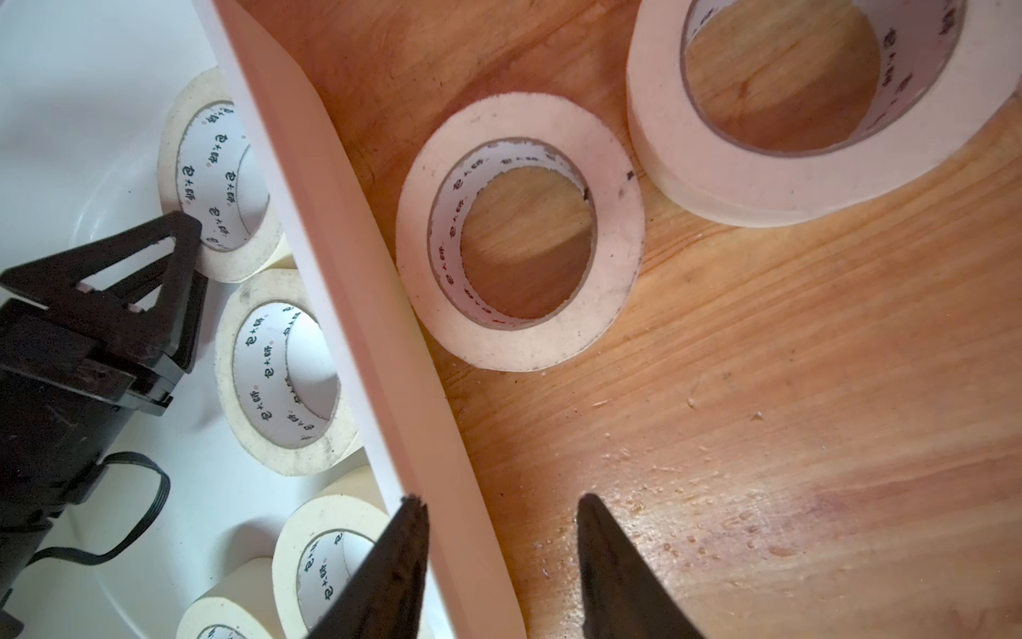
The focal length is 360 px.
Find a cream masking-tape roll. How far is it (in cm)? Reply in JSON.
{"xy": [211, 182], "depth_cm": 23.8}
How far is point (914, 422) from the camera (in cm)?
14.7
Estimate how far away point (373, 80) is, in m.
0.220
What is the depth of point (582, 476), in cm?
19.3
